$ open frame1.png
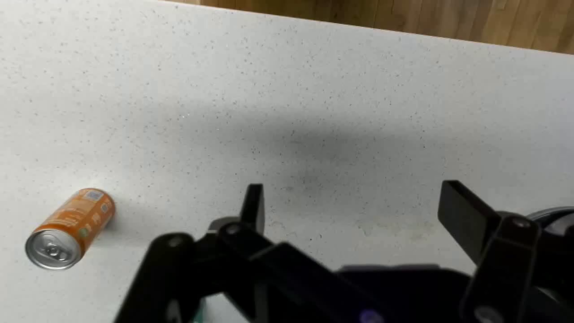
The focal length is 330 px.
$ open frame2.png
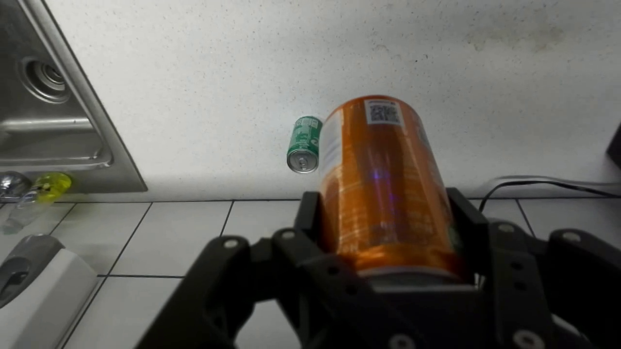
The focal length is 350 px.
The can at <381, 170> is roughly 5 cm across.
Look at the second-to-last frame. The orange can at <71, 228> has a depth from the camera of 36 cm.
